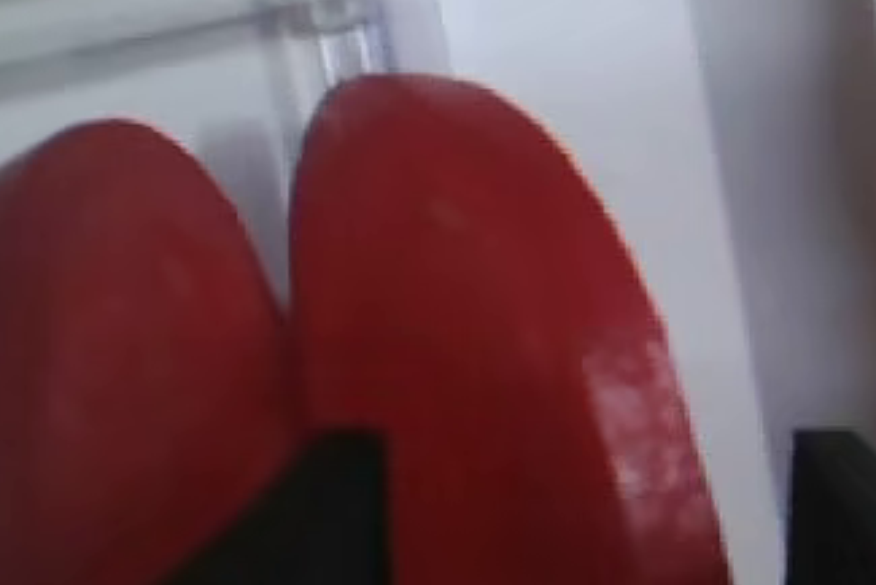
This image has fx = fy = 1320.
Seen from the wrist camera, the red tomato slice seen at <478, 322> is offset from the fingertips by 0.010 m to the left.
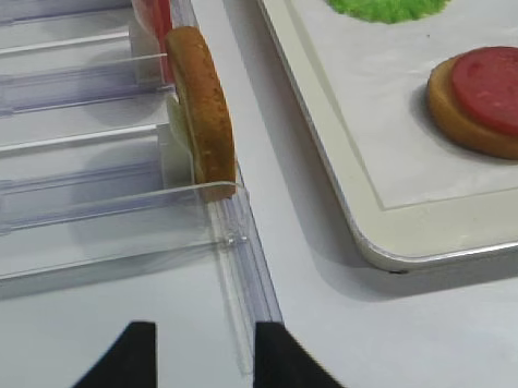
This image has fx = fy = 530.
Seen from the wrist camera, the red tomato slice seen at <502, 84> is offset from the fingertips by 0.200 m to the right.
